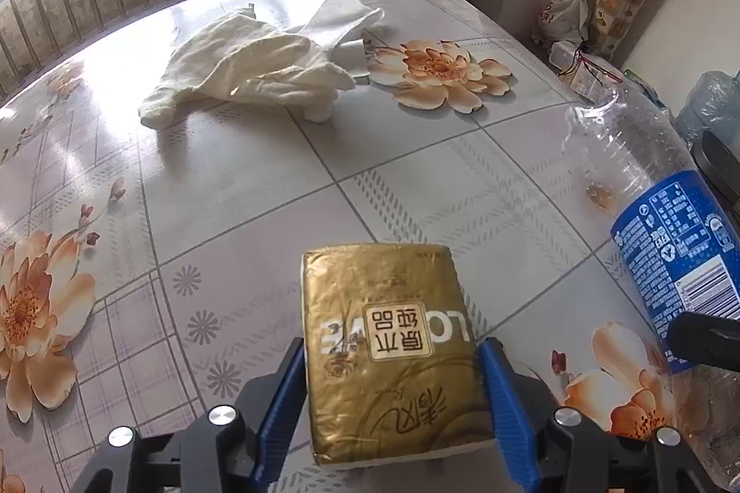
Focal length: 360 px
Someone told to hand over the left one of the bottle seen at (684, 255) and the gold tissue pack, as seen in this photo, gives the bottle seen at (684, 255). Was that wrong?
yes
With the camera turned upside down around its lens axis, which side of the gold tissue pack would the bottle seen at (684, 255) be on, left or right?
left
